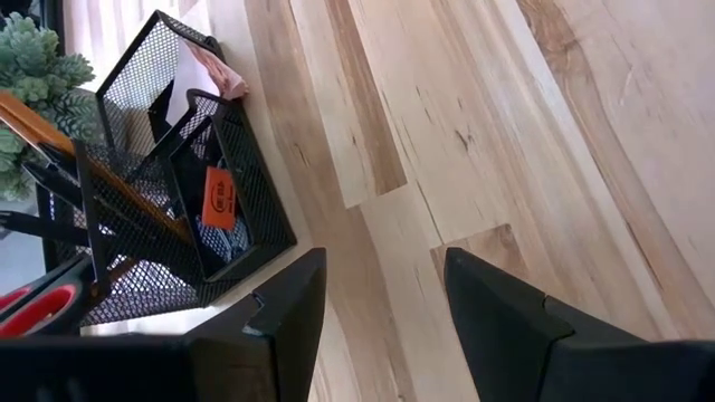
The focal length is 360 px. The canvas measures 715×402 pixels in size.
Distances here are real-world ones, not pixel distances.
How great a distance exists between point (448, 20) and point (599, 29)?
78 millimetres

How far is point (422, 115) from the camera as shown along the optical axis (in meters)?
0.21

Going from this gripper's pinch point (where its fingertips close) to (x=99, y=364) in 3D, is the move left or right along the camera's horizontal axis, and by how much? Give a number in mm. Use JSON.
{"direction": "left", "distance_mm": 35}

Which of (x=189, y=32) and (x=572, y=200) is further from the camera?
(x=189, y=32)

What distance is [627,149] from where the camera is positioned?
0.16 meters

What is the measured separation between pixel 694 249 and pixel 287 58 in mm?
264

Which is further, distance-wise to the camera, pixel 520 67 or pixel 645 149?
pixel 520 67

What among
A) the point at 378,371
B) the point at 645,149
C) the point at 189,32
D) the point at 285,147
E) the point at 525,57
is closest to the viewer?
the point at 645,149

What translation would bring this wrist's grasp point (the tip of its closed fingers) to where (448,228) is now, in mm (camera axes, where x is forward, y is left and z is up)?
(88, -38, 6)

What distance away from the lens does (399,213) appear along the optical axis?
213 millimetres

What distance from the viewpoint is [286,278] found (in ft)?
0.27

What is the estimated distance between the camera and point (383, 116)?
0.740ft

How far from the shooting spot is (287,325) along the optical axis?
0.07 m

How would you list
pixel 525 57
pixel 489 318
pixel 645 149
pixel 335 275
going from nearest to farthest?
pixel 489 318
pixel 645 149
pixel 525 57
pixel 335 275

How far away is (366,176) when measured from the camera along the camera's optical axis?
22.7 cm

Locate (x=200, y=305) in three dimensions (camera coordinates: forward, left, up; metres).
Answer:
(0.276, 0.122, -0.077)

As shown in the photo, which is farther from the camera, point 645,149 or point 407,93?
point 407,93

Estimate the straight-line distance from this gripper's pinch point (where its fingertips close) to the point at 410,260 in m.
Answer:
0.10

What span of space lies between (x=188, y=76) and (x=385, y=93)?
0.591ft

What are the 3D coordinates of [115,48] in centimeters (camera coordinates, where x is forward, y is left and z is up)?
(42.5, 29.0, 18.5)

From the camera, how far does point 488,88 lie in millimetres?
194

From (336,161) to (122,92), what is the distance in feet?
0.75

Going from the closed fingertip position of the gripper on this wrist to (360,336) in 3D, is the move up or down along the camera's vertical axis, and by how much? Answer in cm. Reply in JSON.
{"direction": "down", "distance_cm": 6.0}

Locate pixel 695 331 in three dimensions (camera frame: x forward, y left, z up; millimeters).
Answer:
(142, -133, -50)

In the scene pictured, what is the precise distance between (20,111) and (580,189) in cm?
30.6

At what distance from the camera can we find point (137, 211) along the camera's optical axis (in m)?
0.23

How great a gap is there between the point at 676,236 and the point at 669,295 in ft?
0.08
